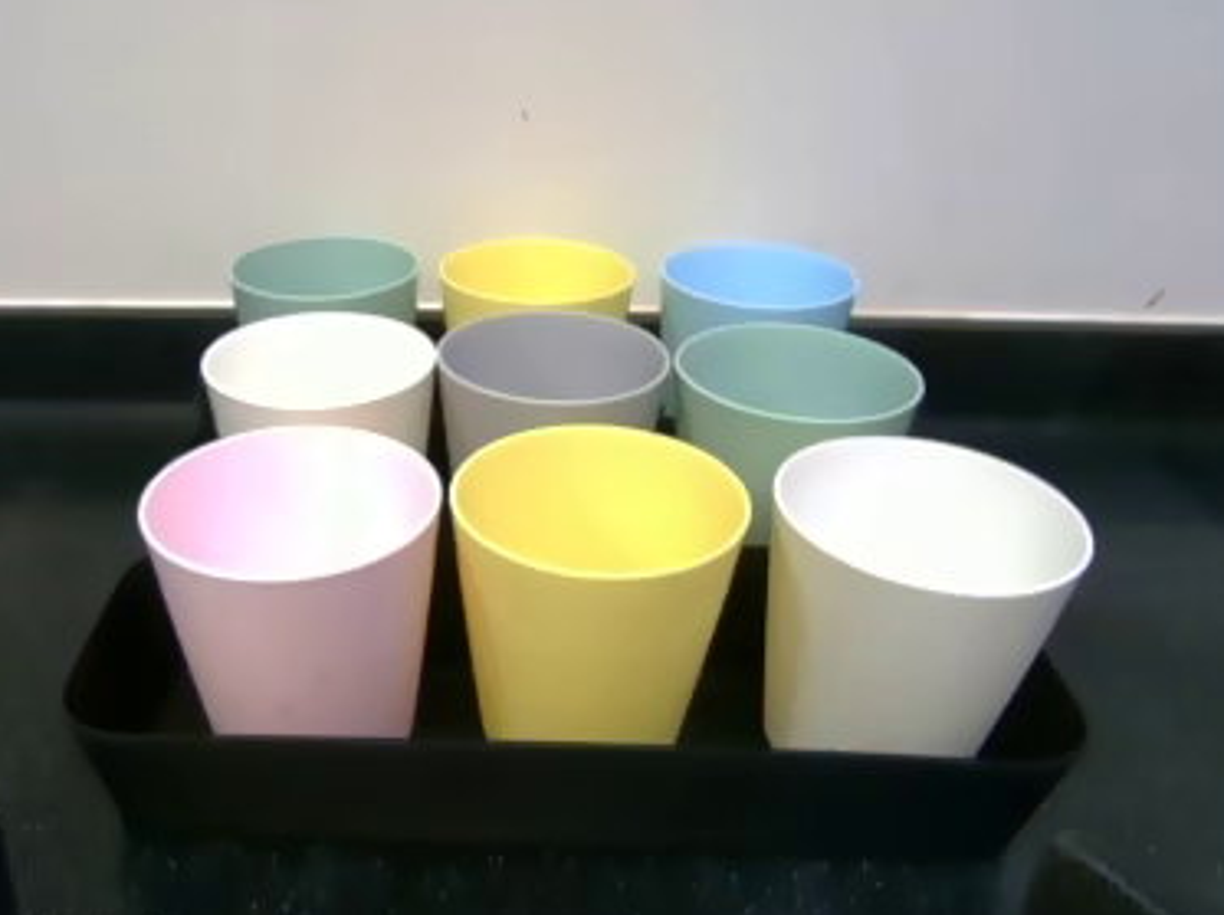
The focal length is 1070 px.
**Question:** Work out how far the grey cup at (536, 368) is from the camera's viewpoint. Roughly is fine. Reply in plain English.
**Answer:** Its depth is about 40 cm.

**Question:** open gripper how much for the pink cup at (290, 516)? Roughly is fine. Reply in plain English.
**Answer:** roughly 7 cm

**Question:** distance camera the black tray at (434, 788)
Roughly is fine. Reply in plain English.
**Answer:** Somewhere near 28 cm.

